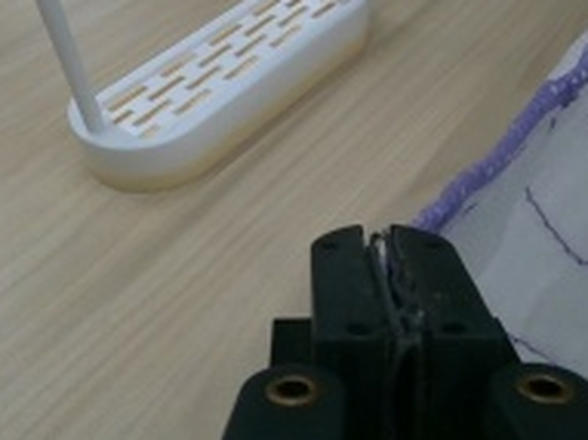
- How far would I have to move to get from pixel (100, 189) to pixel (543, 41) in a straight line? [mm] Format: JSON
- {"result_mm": 226}
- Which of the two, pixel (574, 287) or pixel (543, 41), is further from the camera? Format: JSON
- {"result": "pixel (543, 41)"}
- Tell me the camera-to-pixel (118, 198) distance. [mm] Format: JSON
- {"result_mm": 284}
